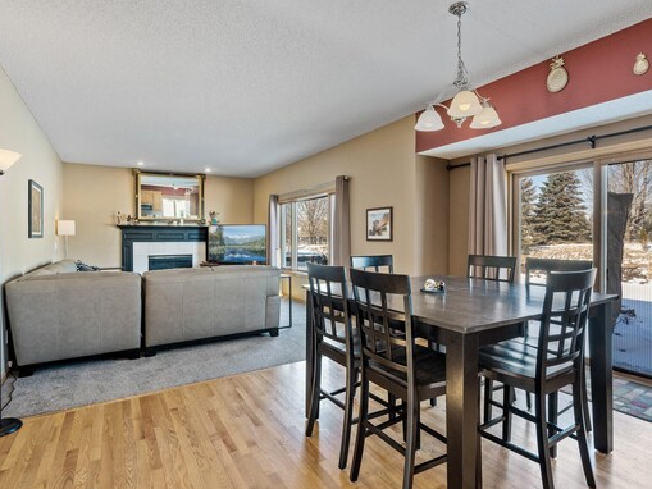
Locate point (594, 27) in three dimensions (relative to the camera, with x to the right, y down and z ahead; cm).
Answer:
(188, -152, 256)

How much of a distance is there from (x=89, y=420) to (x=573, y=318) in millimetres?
3065

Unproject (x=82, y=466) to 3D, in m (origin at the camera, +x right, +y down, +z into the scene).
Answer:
(-1.34, 1.22, 2.14)

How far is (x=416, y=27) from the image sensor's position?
2.58 m

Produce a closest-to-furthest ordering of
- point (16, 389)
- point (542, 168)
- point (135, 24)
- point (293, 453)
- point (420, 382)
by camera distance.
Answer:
point (420, 382) < point (293, 453) < point (135, 24) < point (16, 389) < point (542, 168)

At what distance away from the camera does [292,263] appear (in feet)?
25.7

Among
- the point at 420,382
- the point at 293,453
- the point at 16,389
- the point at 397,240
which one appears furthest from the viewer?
the point at 397,240

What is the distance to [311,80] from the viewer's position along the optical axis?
11.5 feet

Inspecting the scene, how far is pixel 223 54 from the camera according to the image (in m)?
3.05

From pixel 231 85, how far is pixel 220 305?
2290 millimetres

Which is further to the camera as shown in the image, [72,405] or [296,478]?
[72,405]

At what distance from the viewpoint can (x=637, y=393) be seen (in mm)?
2932

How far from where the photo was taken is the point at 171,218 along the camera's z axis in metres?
8.39

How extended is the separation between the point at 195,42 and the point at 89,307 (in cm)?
255

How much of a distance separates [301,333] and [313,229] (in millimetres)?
2810

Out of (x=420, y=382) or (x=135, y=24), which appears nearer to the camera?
(x=420, y=382)

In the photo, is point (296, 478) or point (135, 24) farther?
point (135, 24)

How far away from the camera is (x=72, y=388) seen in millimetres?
3192

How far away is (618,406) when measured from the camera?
273 centimetres

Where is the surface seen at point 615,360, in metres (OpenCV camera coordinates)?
(2.67, 1.07, 3.39)

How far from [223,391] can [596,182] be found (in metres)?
3.81

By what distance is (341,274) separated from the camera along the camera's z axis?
2.06 m
